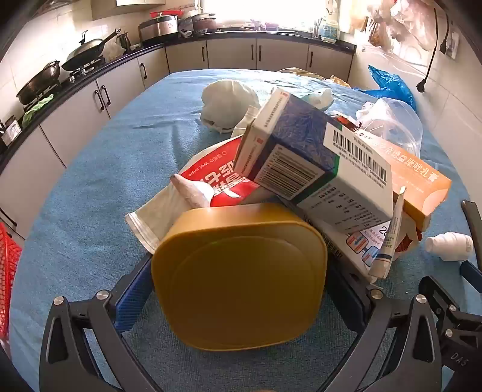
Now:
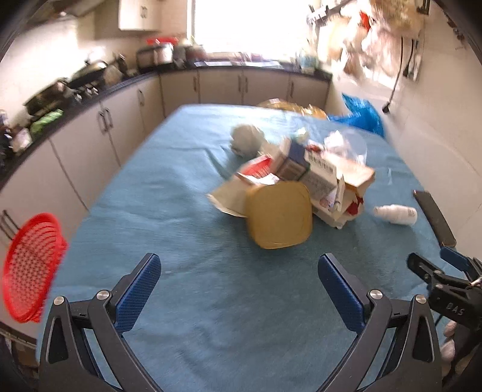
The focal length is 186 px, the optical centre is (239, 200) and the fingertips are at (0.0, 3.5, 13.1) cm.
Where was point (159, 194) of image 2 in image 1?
[93, 201]
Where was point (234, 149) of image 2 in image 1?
[206, 122]
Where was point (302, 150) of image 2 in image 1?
[320, 122]
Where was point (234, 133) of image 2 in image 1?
[204, 96]
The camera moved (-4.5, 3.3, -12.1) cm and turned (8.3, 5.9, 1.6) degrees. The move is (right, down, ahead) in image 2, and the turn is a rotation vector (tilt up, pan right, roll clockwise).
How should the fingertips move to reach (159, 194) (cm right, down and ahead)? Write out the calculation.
Same point in image 1: (93, 201)
Lens distortion: too large to triangulate
Estimated depth: about 24.4 cm
Right of the camera: about -11.3 cm
Down from the camera: about -0.9 cm
From the fingertips = (right, down, depth) - fingertips = (-11.3, -0.9, 24.4) - (0.0, 3.5, 13.1) = (-11.3, -4.4, 11.3) cm
Is that point where the fingertips would close? no
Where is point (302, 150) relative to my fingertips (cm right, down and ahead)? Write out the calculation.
Same point in image 1: (320, 122)
Lens distortion: too large to triangulate
Estimated depth: about 20.0 cm
Right of the camera: about 7.3 cm
Down from the camera: about -5.8 cm
From the fingertips = (right, down, depth) - fingertips = (7.3, -5.8, 20.0) - (0.0, 3.5, 13.1) = (7.3, -9.3, 6.9) cm
Is that point where the fingertips would close? no
